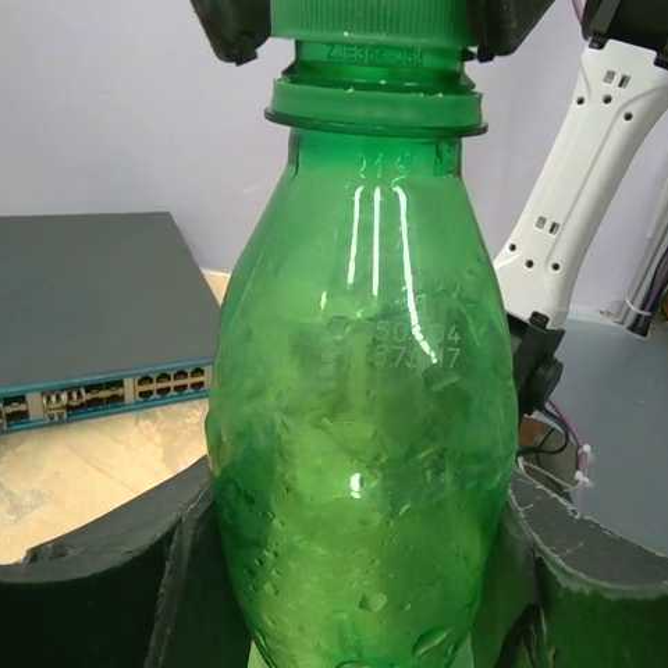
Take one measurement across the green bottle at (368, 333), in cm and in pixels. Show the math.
Actual size ≈ 4.3 cm
Opposite edges: (221, 333), (507, 333)
Size in pixels = 507 - 221 = 286 px
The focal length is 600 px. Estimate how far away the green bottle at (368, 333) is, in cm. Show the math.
Distance from the camera = focal length · actual size / size in pixels = 600 · 4.3 / 286 = 9.0 cm
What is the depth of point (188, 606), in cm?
8.4
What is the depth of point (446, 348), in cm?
8.3
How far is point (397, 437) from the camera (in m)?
0.083
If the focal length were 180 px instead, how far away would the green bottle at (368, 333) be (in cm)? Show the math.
Distance from the camera = focal length · actual size / size in pixels = 180 · 4.3 / 286 = 2.7 cm
